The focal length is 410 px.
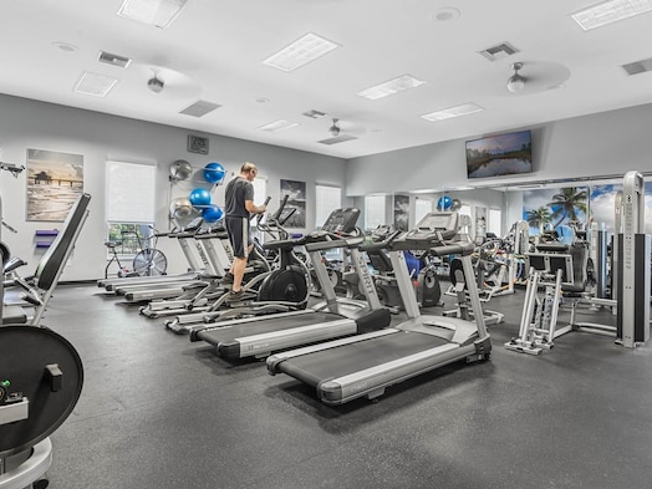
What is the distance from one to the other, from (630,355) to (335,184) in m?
8.88

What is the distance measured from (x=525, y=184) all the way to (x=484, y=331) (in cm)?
602

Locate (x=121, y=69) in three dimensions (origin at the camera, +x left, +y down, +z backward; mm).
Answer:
(2924, -2502, -5749)

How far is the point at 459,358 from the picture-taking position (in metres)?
3.33

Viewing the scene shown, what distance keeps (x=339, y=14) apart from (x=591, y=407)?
161 inches

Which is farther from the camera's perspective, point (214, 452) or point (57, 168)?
point (57, 168)

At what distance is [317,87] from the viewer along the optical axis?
6347 mm

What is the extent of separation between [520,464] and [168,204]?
826 cm

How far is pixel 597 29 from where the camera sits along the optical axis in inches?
176

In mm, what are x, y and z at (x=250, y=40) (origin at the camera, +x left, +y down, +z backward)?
(902, -2434, -4847)

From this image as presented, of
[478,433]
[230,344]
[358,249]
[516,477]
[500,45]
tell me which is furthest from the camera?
[500,45]

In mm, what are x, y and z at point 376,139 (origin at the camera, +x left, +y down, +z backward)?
(-1186, -2474, -9702)

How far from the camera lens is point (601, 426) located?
7.89 ft

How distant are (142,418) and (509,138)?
27.5 feet

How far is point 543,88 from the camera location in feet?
19.8

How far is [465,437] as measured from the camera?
2.23 meters

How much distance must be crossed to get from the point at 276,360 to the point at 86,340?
2.33 metres

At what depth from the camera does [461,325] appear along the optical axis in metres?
3.65

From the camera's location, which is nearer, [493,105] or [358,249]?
[358,249]

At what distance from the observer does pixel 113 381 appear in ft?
9.70

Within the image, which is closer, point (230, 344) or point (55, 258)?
point (55, 258)

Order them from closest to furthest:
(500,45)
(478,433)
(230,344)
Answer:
(478,433)
(230,344)
(500,45)

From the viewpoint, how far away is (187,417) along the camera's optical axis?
2.39 metres
